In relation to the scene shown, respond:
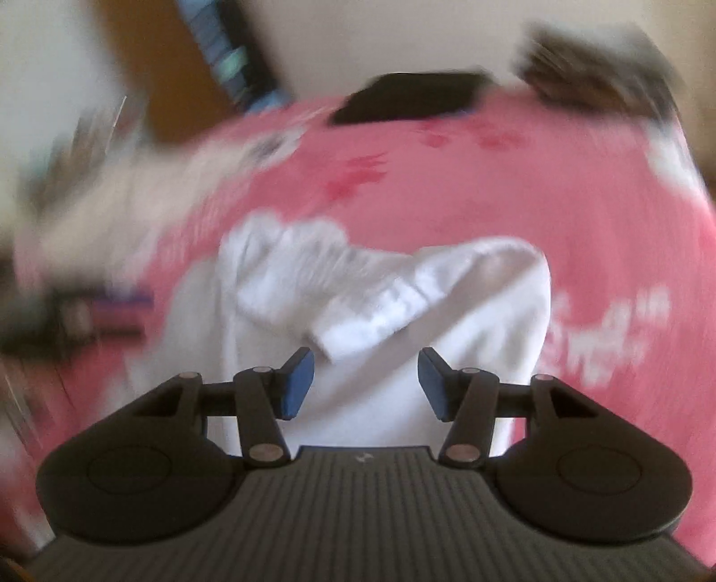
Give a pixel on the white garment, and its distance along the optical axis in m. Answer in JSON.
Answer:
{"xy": [394, 287], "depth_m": 0.237}

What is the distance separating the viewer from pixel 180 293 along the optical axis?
38.9cm

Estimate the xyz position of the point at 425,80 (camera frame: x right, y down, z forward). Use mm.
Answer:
(127, -406, 589)

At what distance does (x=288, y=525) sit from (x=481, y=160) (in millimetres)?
411

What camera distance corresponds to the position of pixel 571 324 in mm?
192

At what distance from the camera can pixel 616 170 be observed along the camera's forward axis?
0.901ft

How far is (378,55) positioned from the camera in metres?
1.376

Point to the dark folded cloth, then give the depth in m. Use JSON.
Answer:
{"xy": [407, 101], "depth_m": 0.566}

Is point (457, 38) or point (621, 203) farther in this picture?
point (457, 38)

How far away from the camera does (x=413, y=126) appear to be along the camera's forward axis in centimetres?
51.4

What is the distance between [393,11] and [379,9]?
7.1 cm

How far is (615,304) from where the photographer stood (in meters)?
0.185

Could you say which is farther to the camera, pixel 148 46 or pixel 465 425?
pixel 148 46

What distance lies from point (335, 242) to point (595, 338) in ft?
0.853

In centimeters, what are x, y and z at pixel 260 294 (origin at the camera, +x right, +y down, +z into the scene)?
(-10.3, 1.6, 32.5)

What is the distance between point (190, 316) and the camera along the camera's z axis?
35.1cm

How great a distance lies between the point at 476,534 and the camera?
1.52 inches

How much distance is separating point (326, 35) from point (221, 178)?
4.314 feet

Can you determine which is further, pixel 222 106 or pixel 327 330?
pixel 222 106
